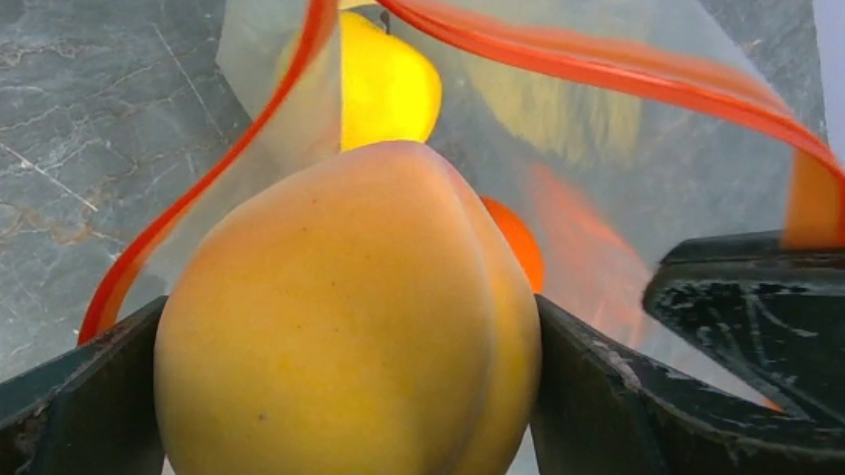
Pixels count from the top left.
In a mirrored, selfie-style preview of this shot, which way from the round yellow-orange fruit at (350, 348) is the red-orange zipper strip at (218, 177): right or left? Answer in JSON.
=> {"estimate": "right"}
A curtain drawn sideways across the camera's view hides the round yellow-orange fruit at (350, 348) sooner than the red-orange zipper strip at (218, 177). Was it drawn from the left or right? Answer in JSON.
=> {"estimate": "right"}
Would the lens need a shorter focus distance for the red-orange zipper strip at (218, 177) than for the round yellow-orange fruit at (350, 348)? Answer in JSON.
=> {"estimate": "no"}
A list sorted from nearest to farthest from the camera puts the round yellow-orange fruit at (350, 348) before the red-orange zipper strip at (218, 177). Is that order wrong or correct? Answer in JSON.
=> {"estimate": "correct"}
